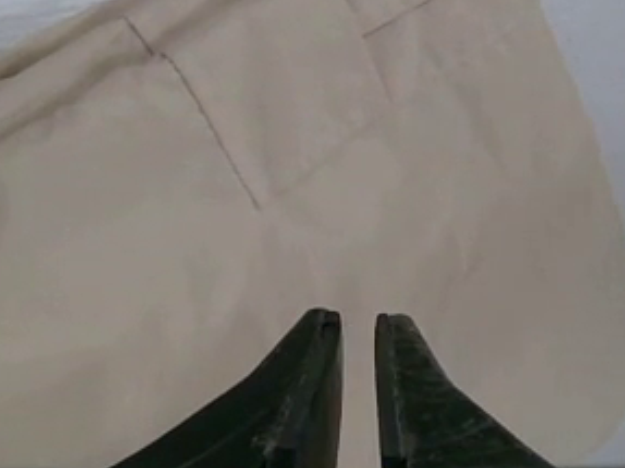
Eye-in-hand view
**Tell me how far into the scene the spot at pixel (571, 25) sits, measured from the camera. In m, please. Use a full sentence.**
The estimated depth of the spot at pixel (571, 25) from the camera is 0.405 meters.

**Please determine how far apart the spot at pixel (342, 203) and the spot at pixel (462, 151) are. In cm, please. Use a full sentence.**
The 3D distance between the spot at pixel (342, 203) and the spot at pixel (462, 151) comes to 5.9 centimeters.

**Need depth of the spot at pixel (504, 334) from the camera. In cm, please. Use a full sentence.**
The spot at pixel (504, 334) appears at a camera distance of 39.1 centimeters.

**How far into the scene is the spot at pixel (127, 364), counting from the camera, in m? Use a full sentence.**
The spot at pixel (127, 364) appears at a camera distance of 0.335 meters.

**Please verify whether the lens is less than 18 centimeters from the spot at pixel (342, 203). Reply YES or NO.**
NO

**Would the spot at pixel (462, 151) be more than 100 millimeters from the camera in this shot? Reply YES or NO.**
YES

